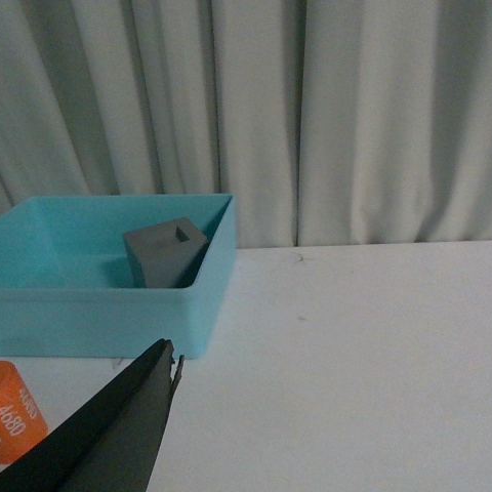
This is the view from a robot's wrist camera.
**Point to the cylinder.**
x=0, y=411

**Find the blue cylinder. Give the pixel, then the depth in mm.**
I can't tell, because I don't see any blue cylinder.

